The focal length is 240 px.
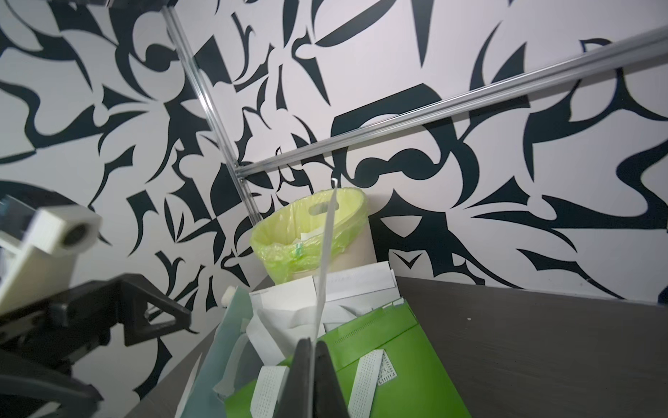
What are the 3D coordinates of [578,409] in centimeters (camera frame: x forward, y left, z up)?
(35.9, -34.4, -26.3)

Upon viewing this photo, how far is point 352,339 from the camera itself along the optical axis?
0.284m

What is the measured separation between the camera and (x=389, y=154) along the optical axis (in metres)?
0.626

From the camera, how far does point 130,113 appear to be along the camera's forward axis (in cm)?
67.5

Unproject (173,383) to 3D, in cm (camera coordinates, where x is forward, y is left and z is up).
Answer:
(63.0, 44.1, -44.4)

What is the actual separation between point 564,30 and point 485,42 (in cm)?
10.1

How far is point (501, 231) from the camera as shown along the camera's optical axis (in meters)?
0.569

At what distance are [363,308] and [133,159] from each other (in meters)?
0.757

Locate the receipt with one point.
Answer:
[326,256]

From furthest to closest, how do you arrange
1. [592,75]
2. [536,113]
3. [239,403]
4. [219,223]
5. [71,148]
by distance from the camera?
[219,223] → [71,148] → [536,113] → [592,75] → [239,403]

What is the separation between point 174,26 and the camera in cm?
76.8

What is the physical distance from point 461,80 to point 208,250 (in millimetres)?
858

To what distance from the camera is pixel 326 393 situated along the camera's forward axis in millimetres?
66

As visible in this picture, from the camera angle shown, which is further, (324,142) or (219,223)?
(219,223)

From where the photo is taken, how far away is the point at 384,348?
27.6cm

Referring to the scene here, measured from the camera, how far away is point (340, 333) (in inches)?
11.39

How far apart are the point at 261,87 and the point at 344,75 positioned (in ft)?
0.913

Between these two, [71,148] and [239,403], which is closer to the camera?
[239,403]
